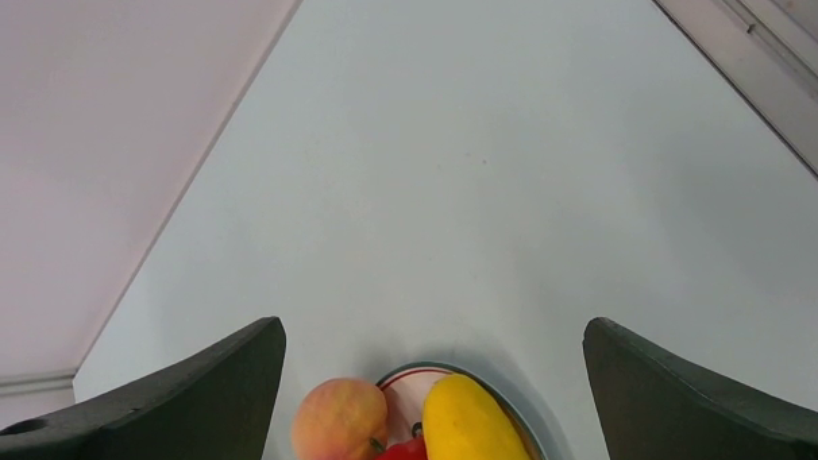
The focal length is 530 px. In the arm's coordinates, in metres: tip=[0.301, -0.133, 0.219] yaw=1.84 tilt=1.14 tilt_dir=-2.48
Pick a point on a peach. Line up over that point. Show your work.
Peach: at (340, 420)
Spot straight below the gripper: (664, 321)
Gap right in the image: about -0.200 m
Gap up in the image: about -0.068 m
Image right, in the arm's axes = (cos(yaw), sin(yaw)) = (cos(1.84), sin(1.84)) = (-0.266, 0.964)
Image up, in the arm's axes = (-sin(yaw), cos(yaw)) = (-0.964, -0.266)
Move = gap right * image right + gap up * image up = -0.200 * (-0.266, 0.964) + (-0.068) * (-0.964, -0.266) = (0.119, -0.175) m
Goal = tip + move = (0.301, -0.133) + (0.119, -0.175) = (0.420, -0.308) m
Length of the move = sqrt(0.119^2 + (-0.175)^2) = 0.212 m
Lined up before moving (within 0.02 m)? 0.212 >= 0.02, so no
